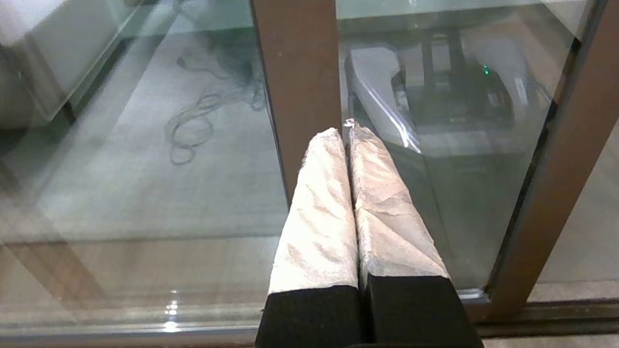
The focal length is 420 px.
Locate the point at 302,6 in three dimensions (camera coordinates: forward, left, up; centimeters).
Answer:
(35.5, 0.6, 14.2)

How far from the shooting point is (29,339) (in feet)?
3.691

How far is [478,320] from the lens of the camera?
104.2 centimetres

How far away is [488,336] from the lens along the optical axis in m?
1.027

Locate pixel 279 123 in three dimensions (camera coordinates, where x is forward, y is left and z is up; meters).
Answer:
(0.457, 0.033, 0.055)

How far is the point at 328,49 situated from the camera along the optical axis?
1.277ft

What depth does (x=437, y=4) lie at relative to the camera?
1.460 feet

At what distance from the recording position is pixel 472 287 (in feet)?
3.254

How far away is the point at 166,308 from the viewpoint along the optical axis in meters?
1.046

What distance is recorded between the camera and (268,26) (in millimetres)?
369

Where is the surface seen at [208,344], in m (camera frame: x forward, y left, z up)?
(1.082, 0.259, -0.434)

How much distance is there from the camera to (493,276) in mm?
927
